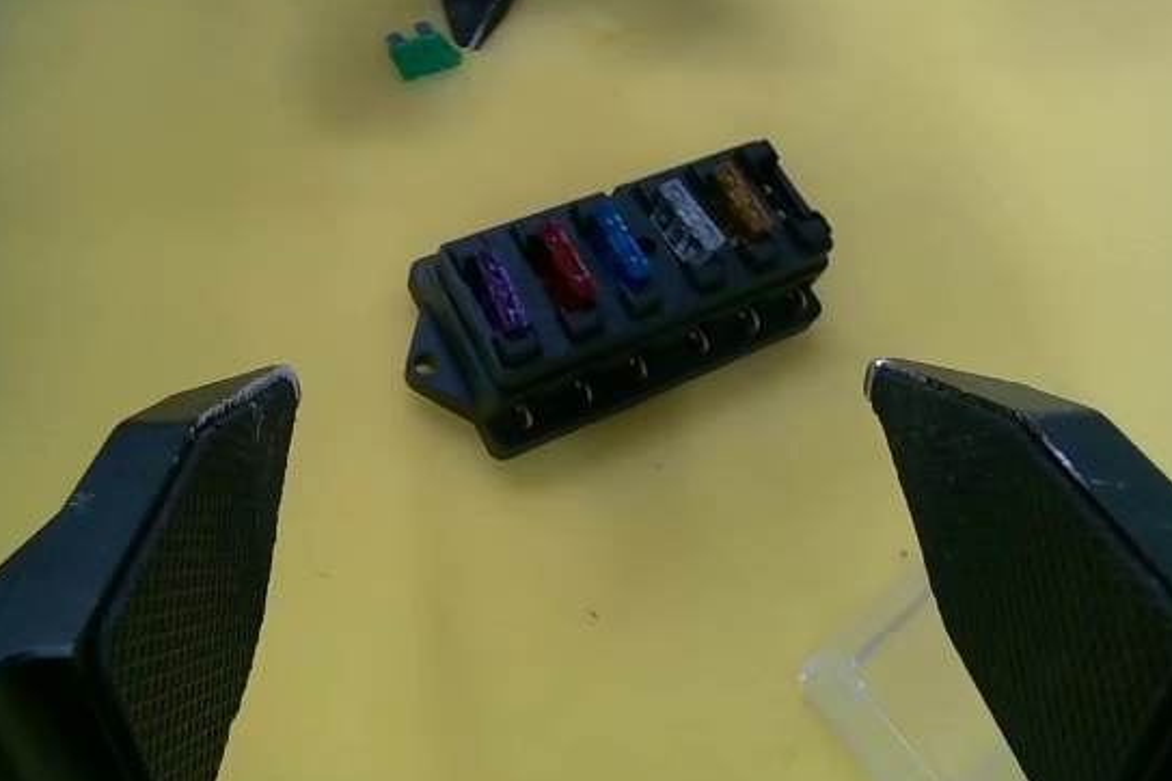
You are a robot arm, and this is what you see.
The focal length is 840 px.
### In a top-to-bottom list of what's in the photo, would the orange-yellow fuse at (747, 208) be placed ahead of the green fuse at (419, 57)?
no

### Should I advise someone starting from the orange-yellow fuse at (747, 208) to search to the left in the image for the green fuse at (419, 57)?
yes

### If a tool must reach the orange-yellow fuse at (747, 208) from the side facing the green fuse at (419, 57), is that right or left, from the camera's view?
left

